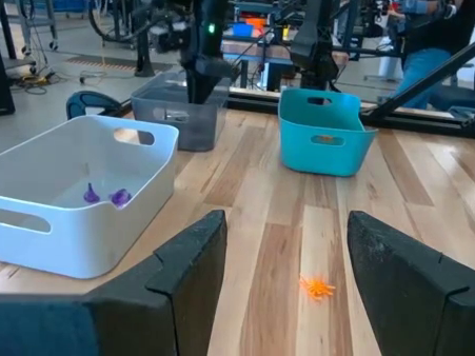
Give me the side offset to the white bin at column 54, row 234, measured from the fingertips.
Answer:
left by 7.1 inches
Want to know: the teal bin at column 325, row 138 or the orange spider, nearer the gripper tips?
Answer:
the orange spider
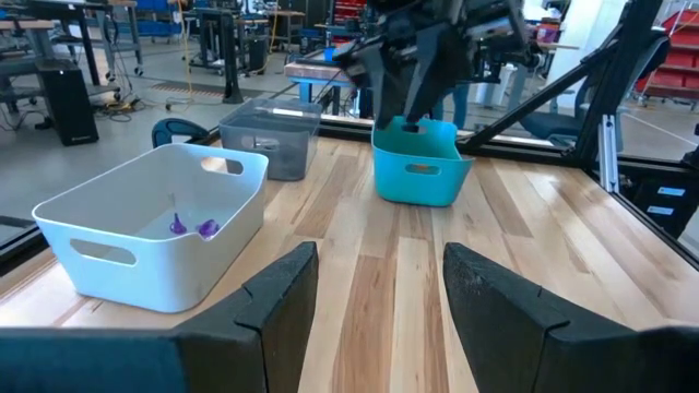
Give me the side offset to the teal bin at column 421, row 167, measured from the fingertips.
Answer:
right by 3.3 inches
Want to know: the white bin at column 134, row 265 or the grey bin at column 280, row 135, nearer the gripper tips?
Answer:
the white bin
